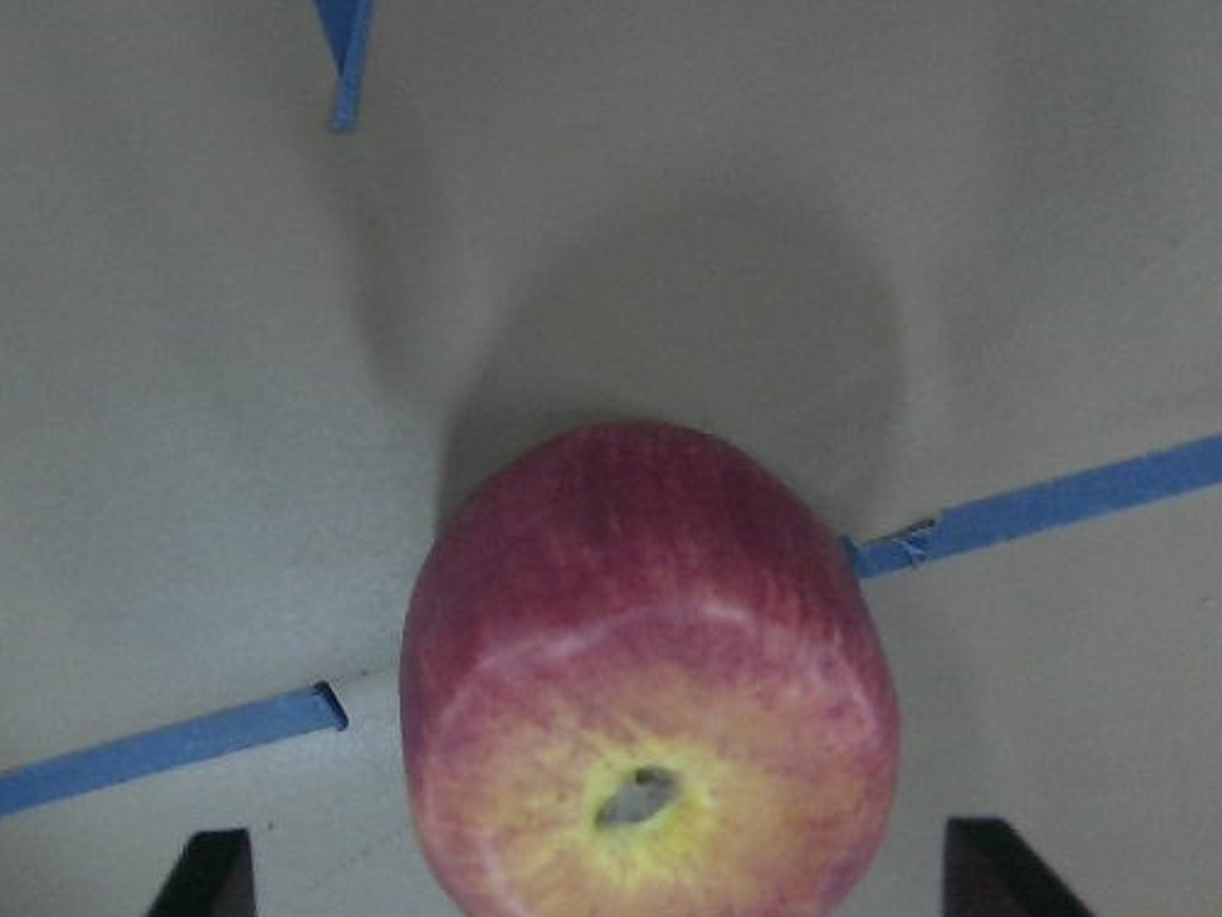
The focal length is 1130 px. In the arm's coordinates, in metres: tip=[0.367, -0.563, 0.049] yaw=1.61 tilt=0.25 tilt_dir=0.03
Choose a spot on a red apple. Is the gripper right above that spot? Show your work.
Red apple: at (652, 710)
Going straight down, the gripper lands at: (590, 849)
Gap right in the image ≈ 0.007 m
Gap up in the image ≈ 0.028 m
Image right, in the arm's axes = (cos(yaw), sin(yaw)) = (cos(1.61), sin(1.61)) = (-0.039, 0.999)
Image up, in the arm's axes = (-sin(yaw), cos(yaw)) = (-0.999, -0.039)
Move = gap right × image right + gap up × image up = 0.007 × (-0.039, 0.999) + 0.028 × (-0.999, -0.039) = (-0.028, 0.006) m
Target = tip + move = (0.367, -0.563) + (-0.028, 0.006) = (0.339, -0.557) m
Length of the move = √((-0.028)² + 0.006²) = 0.029 m
Lined up (within 0.02 m)? 0.029 ≥ 0.02, so no
